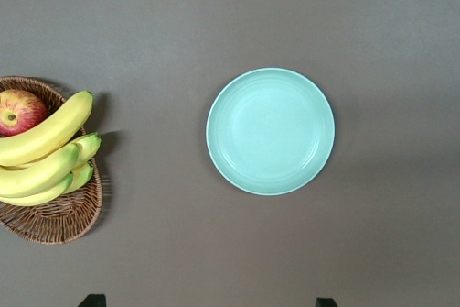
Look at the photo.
**Would the pale mint-green plate make it through a 26 centimetres-wide passage? (Y/N)**
Y

**What is the distance between the camera and the brown wicker basket in centimetres?**
61.9 centimetres

**What's the 3D distance the brown wicker basket @ (x=39, y=225) to the pale mint-green plate @ (x=271, y=131) in centimetres?**
43.4 centimetres

